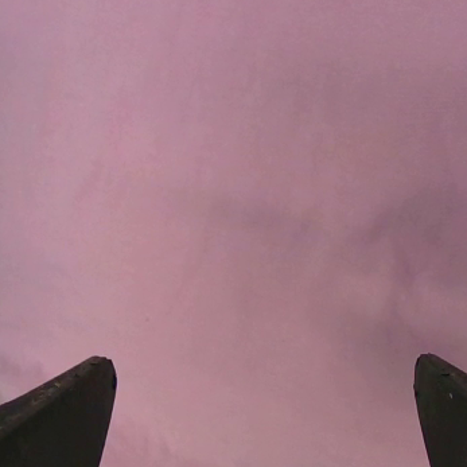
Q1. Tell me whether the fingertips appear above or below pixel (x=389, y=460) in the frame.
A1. Above.

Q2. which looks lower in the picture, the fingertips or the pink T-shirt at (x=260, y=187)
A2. The fingertips.

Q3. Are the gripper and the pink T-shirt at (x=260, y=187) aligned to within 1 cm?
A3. No.

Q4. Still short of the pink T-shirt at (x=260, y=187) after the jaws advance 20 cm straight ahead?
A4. No.

